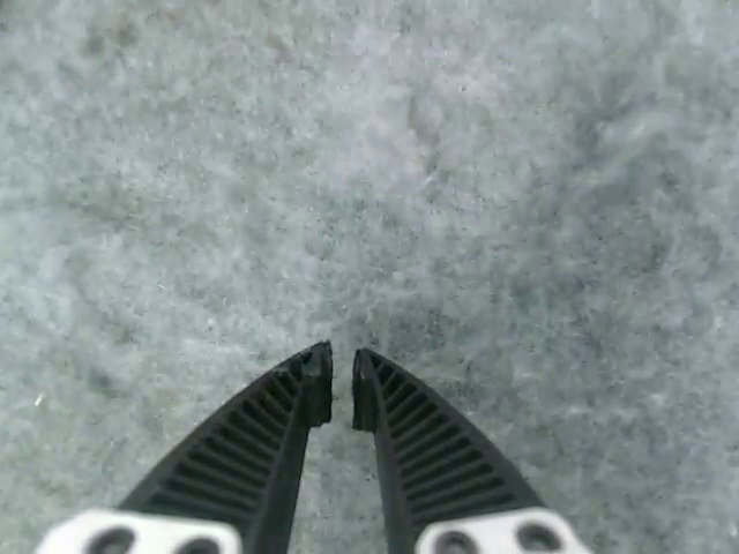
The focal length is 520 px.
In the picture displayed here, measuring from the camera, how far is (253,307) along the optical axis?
0.143 m

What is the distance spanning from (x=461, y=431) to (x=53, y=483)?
0.110 metres

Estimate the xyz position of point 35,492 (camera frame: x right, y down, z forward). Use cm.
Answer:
(-9.0, 5.6, 13.5)

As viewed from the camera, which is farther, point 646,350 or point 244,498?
point 646,350

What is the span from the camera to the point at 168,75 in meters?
0.151

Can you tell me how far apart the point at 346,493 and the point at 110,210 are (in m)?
0.101

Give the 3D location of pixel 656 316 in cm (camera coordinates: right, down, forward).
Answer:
(7.6, 1.1, 14.4)

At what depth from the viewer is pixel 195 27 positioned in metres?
0.153

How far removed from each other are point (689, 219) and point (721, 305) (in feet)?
0.083

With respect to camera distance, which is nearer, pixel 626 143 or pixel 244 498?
pixel 244 498

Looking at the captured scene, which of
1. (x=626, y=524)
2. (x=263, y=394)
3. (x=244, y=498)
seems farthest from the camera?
(x=626, y=524)

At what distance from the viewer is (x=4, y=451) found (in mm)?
136

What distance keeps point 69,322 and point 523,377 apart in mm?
123

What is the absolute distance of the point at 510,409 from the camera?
14.0 cm

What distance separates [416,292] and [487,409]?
37mm

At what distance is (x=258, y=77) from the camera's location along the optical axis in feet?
0.496

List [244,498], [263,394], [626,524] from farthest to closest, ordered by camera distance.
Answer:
[626,524] > [263,394] > [244,498]

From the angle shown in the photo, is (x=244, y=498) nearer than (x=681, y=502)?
Yes

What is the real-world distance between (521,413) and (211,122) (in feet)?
0.388

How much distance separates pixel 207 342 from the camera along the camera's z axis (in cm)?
14.1

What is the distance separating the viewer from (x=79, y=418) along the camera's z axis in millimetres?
138

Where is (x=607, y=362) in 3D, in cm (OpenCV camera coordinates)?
(6.2, 2.3, 14.2)

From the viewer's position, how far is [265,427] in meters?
0.100
